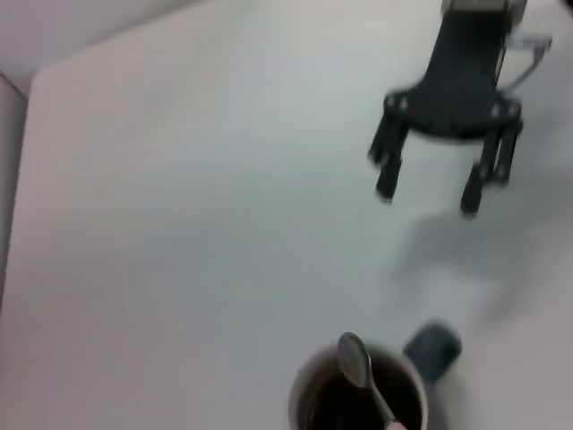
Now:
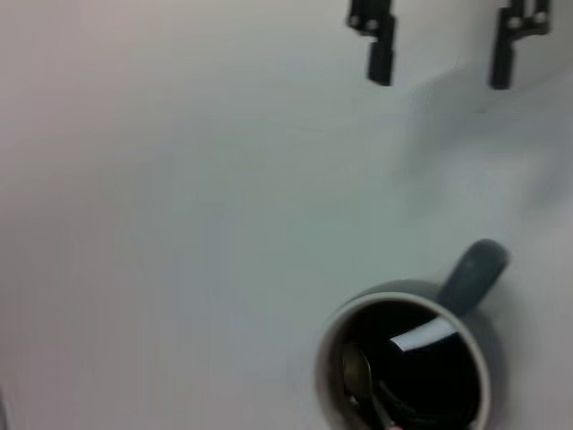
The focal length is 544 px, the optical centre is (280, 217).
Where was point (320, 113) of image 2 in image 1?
[330, 236]
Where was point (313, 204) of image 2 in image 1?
[311, 304]
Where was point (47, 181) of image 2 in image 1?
[94, 252]
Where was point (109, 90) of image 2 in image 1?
[168, 194]
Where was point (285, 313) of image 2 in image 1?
[267, 391]
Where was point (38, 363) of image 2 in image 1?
[34, 403]
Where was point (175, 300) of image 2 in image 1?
[174, 365]
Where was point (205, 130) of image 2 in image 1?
[236, 234]
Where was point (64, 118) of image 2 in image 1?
[125, 207]
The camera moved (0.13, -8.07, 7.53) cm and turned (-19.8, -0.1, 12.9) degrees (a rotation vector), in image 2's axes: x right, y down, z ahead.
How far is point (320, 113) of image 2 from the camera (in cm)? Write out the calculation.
Same point in image 1: (330, 236)
Lens distortion: small
Without the rotation = (330, 236) rotated by (19.8, 0.1, -12.9) degrees = (315, 31)
Parallax in y = 31 - 113 = -82 px
Pixels from centre = 31 - 217 = -186 px
Depth = (focal length * move down - pixels from centre * move ahead) / parallax = (544 * (-8.07) - (-186) * 7.53) / (-82) = (-4390.08 - (-1400.58)) / (-82) = -2989.5 / (-82) = 36.5 cm
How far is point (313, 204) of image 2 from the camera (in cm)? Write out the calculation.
Same point in image 1: (311, 304)
Lens distortion: small
Without the rotation = (311, 304) rotated by (19.8, 0.1, -12.9) degrees = (310, 106)
Parallax in y = 106 - 204 = -98 px
Pixels from centre = 106 - 217 = -111 px
Depth = (focal length * move down - pixels from centre * move ahead) / parallax = (544 * (-8.07) - (-111) * 7.53) / (-98) = (-4390.08 - (-835.83)) / (-98) = -3554.25 / (-98) = 36.3 cm
